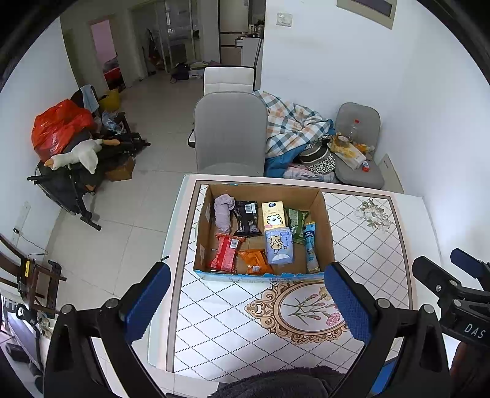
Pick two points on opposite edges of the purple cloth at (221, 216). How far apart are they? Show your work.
Physical span ~ 9.9 cm
Edges: (220, 230), (225, 194)
Span in the image = sqrt((225 - 220)**2 + (230 - 194)**2) = 36 px
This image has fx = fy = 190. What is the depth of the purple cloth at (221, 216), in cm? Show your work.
Depth = focal length * physical span / span in the image = 190 * 9.9 / 36 = 52.2 cm
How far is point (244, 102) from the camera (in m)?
0.763
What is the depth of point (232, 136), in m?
0.886
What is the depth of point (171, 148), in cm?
169.7
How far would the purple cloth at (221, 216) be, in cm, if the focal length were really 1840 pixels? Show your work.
Depth = focal length * physical span / span in the image = 1840 * 9.9 / 36 = 506.0 cm
